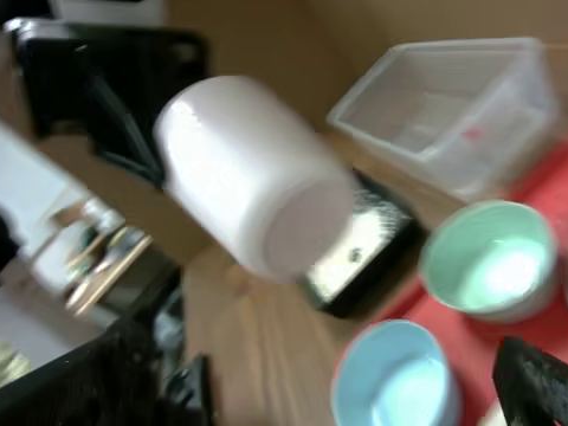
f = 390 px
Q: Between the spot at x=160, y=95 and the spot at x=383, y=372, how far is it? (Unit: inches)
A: Approx. 13.4 in
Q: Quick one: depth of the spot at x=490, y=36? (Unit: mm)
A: Approx. 613 mm
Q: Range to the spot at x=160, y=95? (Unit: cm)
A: Approx. 19.1 cm
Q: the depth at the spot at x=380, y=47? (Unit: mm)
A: Approx. 936 mm
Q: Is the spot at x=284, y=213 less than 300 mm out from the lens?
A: Yes
